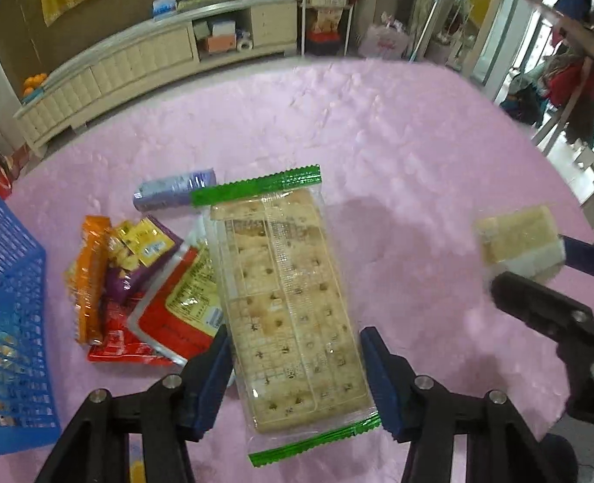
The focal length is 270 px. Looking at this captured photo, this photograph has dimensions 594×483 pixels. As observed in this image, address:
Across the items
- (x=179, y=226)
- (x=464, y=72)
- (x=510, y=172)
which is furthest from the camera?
(x=464, y=72)

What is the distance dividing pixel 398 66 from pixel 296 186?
0.414m

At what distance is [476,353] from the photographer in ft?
0.495

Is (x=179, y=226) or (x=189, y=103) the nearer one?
(x=179, y=226)

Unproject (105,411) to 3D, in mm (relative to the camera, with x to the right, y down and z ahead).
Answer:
(-54, 46, 48)

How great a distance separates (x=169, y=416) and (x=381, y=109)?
340 millimetres

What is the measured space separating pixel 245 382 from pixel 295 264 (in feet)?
0.163

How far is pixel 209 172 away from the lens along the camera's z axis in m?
0.210

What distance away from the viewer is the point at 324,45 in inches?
49.46

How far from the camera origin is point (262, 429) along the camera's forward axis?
8.0 cm

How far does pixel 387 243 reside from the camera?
0.195 metres

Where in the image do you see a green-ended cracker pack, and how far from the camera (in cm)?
[287, 312], 9.6 cm

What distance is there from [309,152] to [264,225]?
15.5 centimetres

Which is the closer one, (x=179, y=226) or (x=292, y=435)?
(x=292, y=435)

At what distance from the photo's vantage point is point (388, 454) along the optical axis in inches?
4.67

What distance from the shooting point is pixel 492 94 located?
1131 millimetres

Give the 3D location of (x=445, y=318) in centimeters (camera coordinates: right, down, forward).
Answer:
(10.8, 5.4, 16.5)

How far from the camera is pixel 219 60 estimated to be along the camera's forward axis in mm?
1167

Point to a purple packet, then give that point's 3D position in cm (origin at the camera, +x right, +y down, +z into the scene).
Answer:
(173, 188), at (-10.3, -4.6, 20.2)
